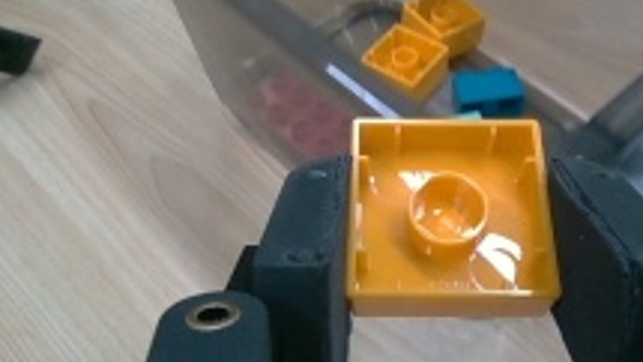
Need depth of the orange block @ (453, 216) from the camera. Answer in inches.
About 4.2 in.
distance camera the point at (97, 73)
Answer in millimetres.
About 374 mm.
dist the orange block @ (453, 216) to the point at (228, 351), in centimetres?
About 5.2 cm.
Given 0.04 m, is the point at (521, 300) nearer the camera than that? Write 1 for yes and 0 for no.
0
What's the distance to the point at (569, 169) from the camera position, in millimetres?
About 95 mm.
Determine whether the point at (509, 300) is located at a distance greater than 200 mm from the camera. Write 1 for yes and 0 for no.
0
